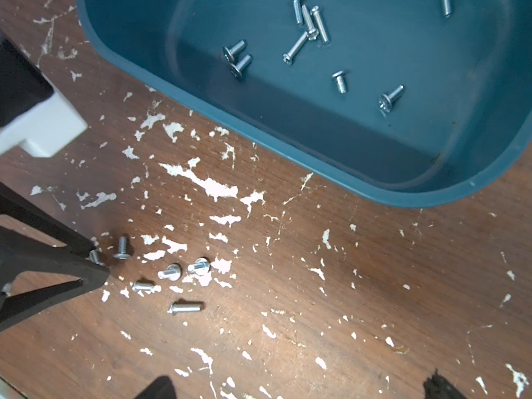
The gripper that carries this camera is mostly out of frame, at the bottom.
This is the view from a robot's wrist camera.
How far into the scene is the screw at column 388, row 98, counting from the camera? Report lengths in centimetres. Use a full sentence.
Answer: The range from the camera to the screw at column 388, row 98 is 17.6 cm.
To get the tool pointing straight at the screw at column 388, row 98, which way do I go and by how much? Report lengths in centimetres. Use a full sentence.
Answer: Aiming the tool tip at the screw at column 388, row 98 without moving forward requires 5.6 cm to the right and 8.1 cm up.
